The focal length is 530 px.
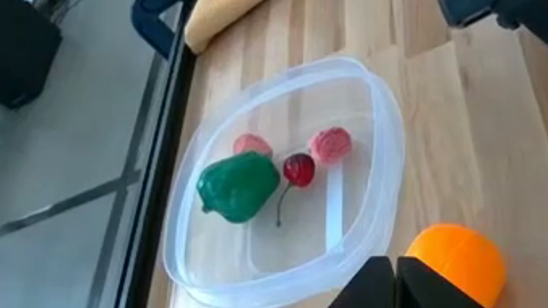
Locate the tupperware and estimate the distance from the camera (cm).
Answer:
(375,140), 35.8 cm

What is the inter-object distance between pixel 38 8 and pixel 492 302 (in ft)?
13.326

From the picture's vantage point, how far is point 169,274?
0.412 metres

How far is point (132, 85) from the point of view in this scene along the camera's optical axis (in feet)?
9.042

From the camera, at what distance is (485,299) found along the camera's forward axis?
24.1 cm

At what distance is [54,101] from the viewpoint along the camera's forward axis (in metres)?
3.192

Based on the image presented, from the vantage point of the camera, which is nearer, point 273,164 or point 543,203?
point 543,203

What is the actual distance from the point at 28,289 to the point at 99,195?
0.479 metres

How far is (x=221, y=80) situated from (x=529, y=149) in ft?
1.048

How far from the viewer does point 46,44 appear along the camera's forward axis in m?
3.518

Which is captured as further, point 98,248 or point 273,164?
point 98,248

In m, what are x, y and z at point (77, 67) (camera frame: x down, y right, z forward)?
(-0.493, -1.117, 3.281)

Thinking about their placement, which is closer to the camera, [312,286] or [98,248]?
[312,286]

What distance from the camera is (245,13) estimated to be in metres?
0.574

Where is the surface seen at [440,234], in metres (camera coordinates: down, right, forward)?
(0.041, 0.085, 0.256)

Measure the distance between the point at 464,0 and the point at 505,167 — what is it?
0.099 meters

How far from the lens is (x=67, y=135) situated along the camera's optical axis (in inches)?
113.09

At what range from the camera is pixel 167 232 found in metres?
0.440
